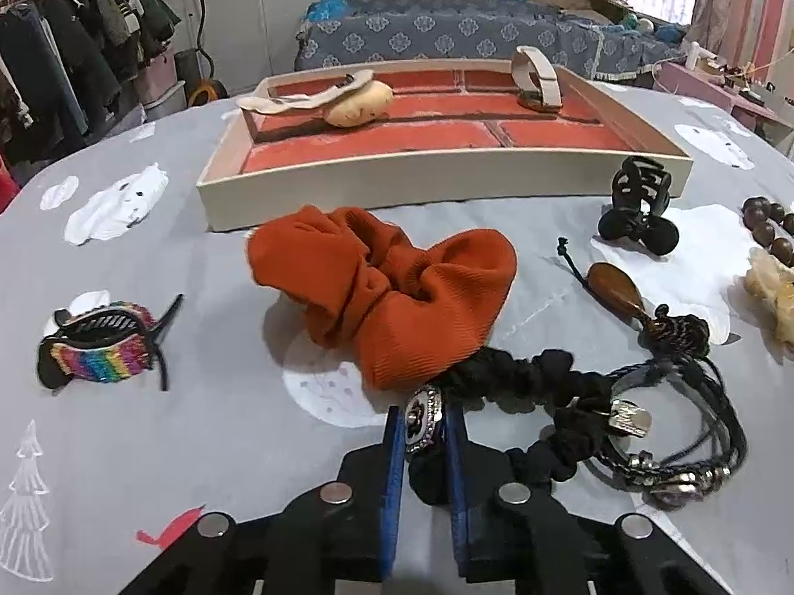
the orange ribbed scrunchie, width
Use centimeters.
8.2
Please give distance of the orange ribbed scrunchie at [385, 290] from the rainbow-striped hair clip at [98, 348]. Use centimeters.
13.5
